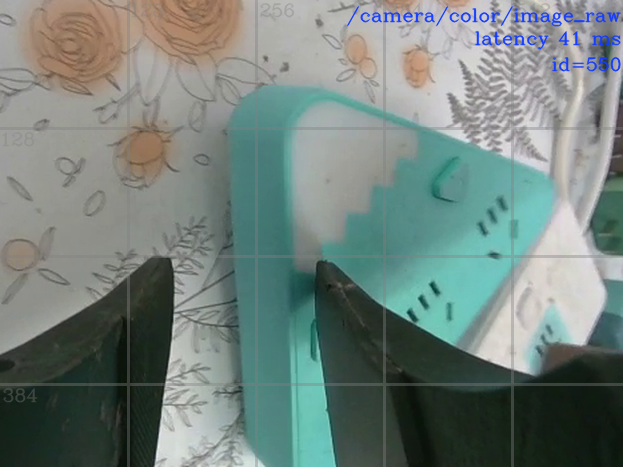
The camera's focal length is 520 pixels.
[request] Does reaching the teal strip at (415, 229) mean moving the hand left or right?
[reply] right
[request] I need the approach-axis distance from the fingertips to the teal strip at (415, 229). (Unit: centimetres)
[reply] around 2.7 centimetres
